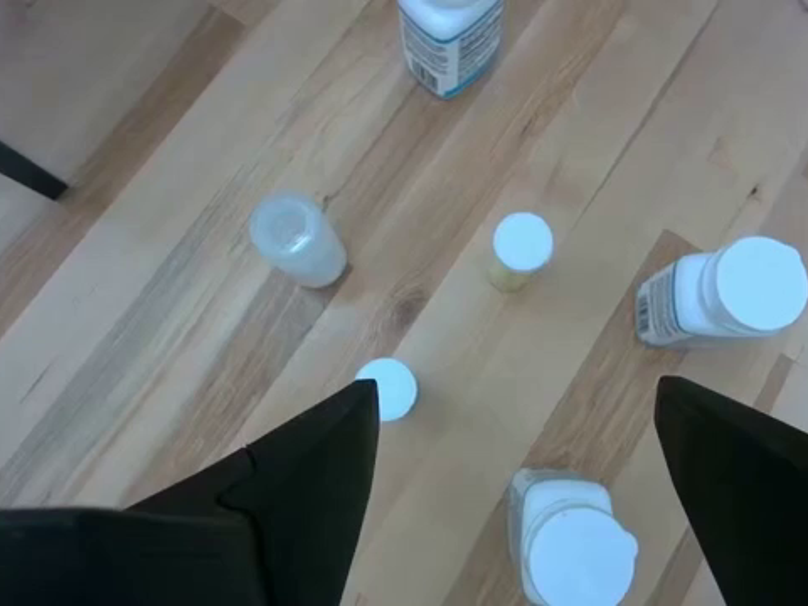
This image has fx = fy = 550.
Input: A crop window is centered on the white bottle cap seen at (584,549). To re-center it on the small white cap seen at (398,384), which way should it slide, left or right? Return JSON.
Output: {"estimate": "left"}
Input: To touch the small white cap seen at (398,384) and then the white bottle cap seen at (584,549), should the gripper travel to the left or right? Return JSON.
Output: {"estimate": "right"}
